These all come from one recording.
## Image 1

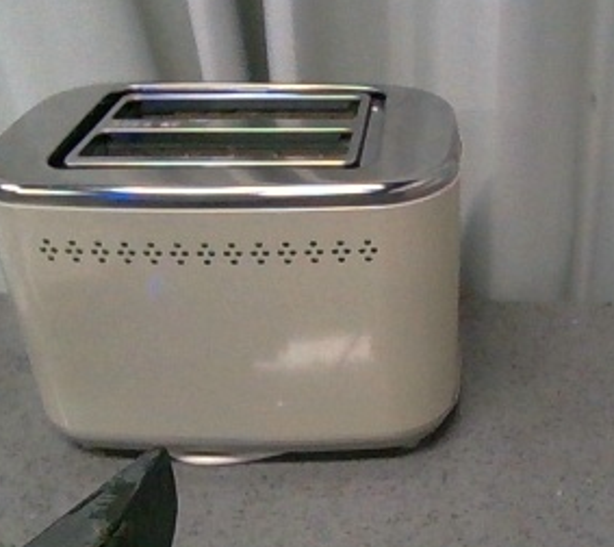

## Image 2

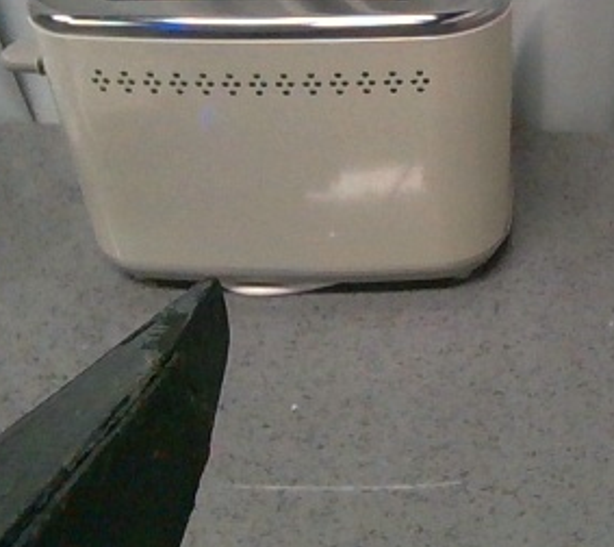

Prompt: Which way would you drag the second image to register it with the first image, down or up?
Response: Down

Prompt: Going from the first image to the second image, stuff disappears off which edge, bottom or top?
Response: Top

